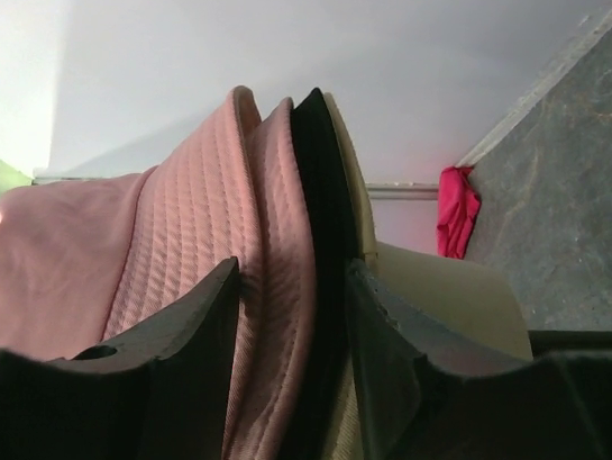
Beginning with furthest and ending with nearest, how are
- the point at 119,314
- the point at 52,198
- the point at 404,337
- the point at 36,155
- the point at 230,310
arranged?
the point at 36,155, the point at 52,198, the point at 119,314, the point at 230,310, the point at 404,337

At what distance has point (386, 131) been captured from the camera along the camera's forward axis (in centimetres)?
70.6

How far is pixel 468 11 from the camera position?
0.433 m

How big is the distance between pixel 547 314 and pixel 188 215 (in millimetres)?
530

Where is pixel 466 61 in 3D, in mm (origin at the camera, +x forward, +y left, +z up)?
(512, -188, 198)

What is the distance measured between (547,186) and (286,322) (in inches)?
20.82

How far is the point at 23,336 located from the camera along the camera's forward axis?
17.5 cm

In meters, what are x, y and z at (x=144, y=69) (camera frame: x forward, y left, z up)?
(0.548, 0.206, 0.204)

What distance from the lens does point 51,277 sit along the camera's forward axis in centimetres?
17.7

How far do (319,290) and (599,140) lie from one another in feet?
1.478

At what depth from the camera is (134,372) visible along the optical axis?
51 mm

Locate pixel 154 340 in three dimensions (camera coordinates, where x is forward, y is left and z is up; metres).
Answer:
(0.081, 0.028, -0.020)

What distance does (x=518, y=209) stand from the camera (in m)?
0.629

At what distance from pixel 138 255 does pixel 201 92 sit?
47.9 cm

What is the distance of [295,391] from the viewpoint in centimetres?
12.5

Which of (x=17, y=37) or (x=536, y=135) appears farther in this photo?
(x=536, y=135)

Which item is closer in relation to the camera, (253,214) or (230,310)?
(230,310)

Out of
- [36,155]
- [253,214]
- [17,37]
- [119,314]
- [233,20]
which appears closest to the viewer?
[253,214]

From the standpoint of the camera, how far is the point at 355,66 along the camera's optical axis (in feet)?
1.740

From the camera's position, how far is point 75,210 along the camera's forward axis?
0.189 m

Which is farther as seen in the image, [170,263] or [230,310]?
[170,263]

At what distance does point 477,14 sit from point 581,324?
1.141 feet

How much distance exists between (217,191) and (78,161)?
0.847 meters
